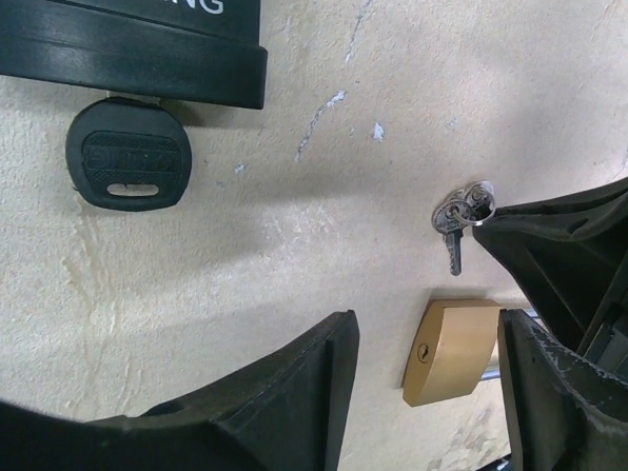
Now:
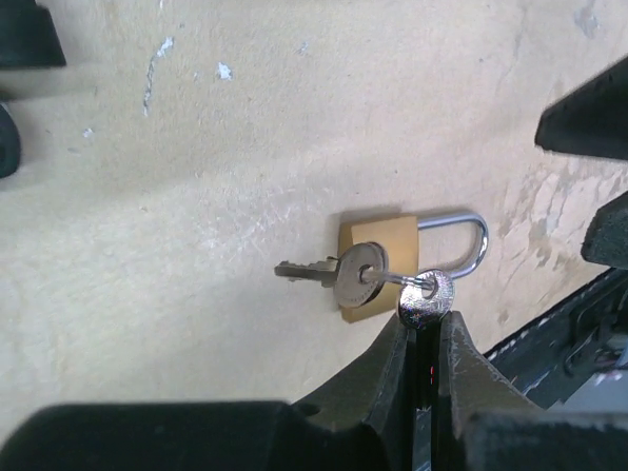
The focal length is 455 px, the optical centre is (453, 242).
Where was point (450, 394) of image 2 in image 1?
on the gripper
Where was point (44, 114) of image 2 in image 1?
[208, 144]
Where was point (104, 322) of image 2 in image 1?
[183, 365]
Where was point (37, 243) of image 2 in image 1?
[152, 272]
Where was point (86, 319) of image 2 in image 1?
[168, 359]
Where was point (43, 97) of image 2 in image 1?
[213, 127]
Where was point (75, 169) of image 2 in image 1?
[214, 202]
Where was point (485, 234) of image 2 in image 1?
hidden
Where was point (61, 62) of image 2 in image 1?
[260, 105]
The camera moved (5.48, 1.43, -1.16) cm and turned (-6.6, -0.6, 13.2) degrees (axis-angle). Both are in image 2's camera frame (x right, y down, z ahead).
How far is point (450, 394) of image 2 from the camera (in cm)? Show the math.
Match in image 1: it moves with the camera, so can't triangulate
Depth ~ 7.8 cm
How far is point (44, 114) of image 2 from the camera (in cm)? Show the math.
Match in image 1: (208, 144)
Lens distortion: small
Without the rotation = (208, 144) rotated by (6.6, 0.6, -13.2) degrees = (186, 149)
Shift in x = 186 - 44 = 142 px
Pixels from centre = 186 - 453 = -267 px
Depth = (focal length * move right - pixels from centre * move ahead) / shift = (455 * 5.48 - (-267) * (-1.16)) / 142 = (2493.4 - 309.72) / 142 = 2183.68 / 142 = 15.4 cm
